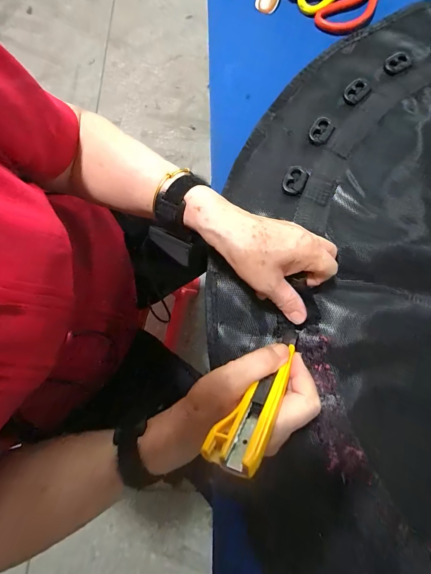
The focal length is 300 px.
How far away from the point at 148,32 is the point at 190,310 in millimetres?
1233

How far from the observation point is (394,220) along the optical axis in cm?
33.5

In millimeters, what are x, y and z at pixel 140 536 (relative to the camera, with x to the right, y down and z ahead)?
(-214, 714, 978)

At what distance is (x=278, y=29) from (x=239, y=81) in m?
0.112

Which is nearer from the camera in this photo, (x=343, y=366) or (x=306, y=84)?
(x=343, y=366)

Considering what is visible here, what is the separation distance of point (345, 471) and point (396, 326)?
153 millimetres

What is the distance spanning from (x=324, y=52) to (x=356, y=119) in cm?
11.8

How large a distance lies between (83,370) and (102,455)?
13.9 centimetres

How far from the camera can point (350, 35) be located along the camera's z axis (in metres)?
0.377

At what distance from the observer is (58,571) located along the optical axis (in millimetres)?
1050

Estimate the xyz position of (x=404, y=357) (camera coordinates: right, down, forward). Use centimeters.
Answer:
(20.2, 7.2, 31.8)

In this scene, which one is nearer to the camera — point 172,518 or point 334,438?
point 334,438

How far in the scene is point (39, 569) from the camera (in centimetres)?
105.8

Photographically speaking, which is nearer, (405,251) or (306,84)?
(405,251)

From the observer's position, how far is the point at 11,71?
23.1cm

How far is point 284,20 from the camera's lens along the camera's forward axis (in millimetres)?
394

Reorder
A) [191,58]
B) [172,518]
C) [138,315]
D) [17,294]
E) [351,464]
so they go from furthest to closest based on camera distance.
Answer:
[191,58] → [172,518] → [138,315] → [351,464] → [17,294]

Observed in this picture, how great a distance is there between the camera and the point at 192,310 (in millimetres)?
1059

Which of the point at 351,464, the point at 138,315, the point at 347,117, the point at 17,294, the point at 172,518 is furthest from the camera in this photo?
the point at 172,518

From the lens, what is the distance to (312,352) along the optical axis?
0.325 metres

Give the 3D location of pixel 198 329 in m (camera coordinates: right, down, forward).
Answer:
(-0.053, 0.132, 1.040)

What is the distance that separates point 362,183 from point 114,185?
0.294 metres

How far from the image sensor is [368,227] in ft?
1.103
